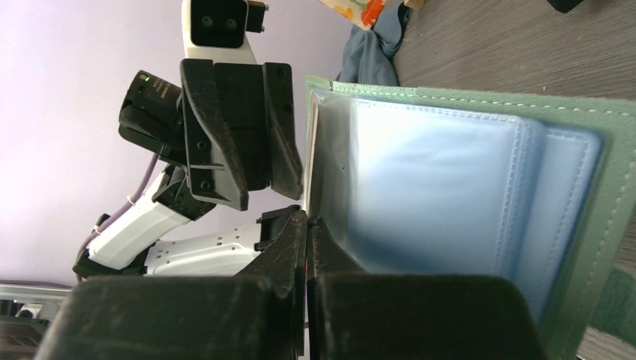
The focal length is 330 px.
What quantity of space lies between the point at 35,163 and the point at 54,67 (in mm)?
196

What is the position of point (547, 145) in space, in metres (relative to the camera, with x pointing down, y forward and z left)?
(-0.010, 0.084, -0.061)

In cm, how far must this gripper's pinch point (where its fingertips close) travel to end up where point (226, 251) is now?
33.5

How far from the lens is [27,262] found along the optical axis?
26.19 inches

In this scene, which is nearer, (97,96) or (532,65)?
(532,65)

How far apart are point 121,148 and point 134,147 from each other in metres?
0.026

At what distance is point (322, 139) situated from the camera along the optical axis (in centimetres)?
14.5

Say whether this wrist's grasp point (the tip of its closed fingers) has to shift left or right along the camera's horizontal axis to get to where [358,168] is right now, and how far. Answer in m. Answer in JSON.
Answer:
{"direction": "right", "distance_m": 0.021}

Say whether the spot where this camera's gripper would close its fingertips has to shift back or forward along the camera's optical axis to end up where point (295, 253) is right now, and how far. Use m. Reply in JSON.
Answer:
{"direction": "back", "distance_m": 0.053}

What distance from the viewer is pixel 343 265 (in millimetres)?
87

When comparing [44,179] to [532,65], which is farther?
[44,179]

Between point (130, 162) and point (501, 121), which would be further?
point (130, 162)

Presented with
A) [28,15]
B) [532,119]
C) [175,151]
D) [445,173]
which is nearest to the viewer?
[532,119]

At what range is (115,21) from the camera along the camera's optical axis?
2.154 ft

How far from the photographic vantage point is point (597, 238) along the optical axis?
0.080 meters

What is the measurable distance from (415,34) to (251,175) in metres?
0.339

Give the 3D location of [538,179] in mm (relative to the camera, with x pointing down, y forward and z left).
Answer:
(-1, 88, -61)

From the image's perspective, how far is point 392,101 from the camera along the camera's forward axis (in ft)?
0.385

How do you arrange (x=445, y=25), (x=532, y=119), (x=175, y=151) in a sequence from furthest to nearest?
(x=445, y=25) > (x=175, y=151) > (x=532, y=119)

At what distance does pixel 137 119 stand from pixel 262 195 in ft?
1.603

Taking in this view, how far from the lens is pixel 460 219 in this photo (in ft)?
0.345

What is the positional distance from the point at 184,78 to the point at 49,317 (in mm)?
737

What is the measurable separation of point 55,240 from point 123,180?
0.184 m

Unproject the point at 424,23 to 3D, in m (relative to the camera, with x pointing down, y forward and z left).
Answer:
(-0.213, 0.428, -0.146)

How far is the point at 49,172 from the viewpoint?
25.85 inches

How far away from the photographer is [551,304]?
90 millimetres

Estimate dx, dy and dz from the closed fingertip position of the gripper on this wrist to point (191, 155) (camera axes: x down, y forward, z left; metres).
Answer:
(-0.038, 0.079, 0.083)
